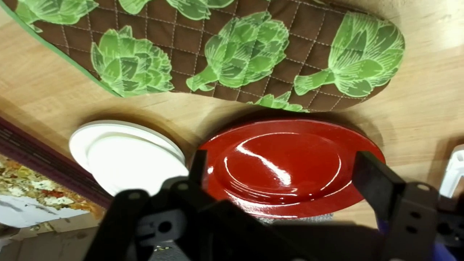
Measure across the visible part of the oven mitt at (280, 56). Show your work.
Actual span ≈ 28.1 cm
Edges: (61, 56), (402, 56)
Span in the image = 402 - 61 = 341 px
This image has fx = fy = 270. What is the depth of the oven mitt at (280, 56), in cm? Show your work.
Distance from the camera = focal length * actual span / span in the image = 270 * 28.1 / 341 = 22.2 cm
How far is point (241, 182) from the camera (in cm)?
41.2
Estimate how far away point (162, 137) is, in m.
0.329
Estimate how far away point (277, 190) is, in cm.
42.1
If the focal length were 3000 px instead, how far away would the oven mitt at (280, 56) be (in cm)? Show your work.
Distance from the camera = focal length * actual span / span in the image = 3000 * 28.1 / 341 = 247.2 cm
